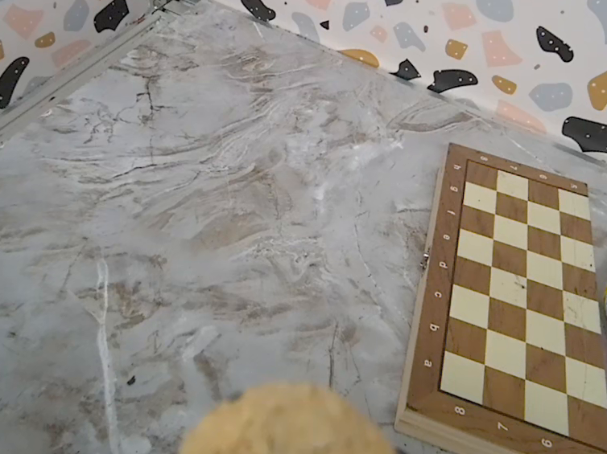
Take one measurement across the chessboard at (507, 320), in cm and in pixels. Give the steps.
Physical size ≈ 12.5 cm
Endpoints: (418, 304), (602, 337)
Size in pixels = √((602 − 418)² + (337 − 304)²) = 187 px
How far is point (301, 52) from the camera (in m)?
0.596
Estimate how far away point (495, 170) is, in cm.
45.7
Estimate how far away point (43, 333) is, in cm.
35.8
